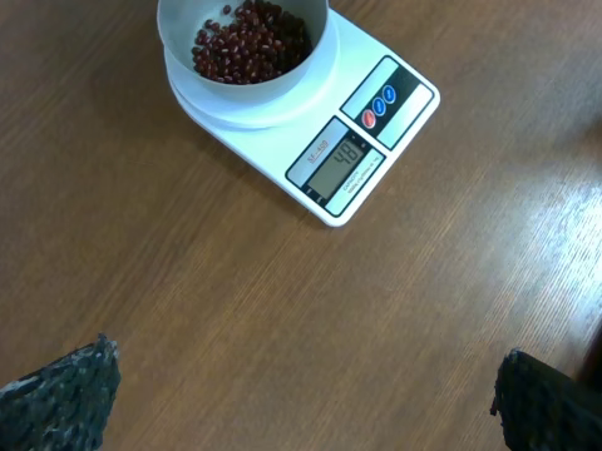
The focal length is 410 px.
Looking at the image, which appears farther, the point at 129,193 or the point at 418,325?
the point at 129,193

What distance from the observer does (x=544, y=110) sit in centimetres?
35.9

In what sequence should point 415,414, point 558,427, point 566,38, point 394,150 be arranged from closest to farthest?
point 558,427 → point 415,414 → point 394,150 → point 566,38

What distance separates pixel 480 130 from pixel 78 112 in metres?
0.36

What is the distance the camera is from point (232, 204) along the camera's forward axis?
34.4 cm

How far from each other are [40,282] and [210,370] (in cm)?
15.5

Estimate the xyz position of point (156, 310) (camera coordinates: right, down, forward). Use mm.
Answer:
(-115, 67, 326)

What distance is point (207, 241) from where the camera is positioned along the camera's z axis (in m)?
0.34

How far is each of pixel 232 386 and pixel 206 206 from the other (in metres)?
0.15

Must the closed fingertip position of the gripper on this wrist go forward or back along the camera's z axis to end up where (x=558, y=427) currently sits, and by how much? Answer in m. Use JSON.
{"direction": "back", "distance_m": 0.020}

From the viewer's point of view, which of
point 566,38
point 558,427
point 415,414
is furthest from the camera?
point 566,38

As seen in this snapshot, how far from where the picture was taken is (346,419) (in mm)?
306

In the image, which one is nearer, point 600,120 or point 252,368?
point 252,368

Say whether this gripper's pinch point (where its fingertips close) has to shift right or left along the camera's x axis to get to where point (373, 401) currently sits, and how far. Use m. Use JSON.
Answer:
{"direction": "right", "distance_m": 0.053}

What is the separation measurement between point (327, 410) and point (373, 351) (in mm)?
56

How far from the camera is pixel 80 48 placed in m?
0.38

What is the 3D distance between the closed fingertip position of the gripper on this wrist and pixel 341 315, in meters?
0.23

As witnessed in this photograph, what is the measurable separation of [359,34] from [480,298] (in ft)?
0.81

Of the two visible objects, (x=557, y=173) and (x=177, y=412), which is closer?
(x=177, y=412)

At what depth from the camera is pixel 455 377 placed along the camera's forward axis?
12.27 inches

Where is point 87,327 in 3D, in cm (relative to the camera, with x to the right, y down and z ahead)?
(-16.8, 8.1, 32.4)

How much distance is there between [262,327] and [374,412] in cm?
10.7

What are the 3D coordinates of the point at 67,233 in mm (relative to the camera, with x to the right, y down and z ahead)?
(-193, 7, 341)

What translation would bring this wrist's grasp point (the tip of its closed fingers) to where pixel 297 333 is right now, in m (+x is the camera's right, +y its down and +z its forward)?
(-0.005, 0.051, 0.225)

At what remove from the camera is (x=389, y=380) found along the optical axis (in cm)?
31.2

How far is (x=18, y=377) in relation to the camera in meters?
0.32

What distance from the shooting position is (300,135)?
13.05 inches
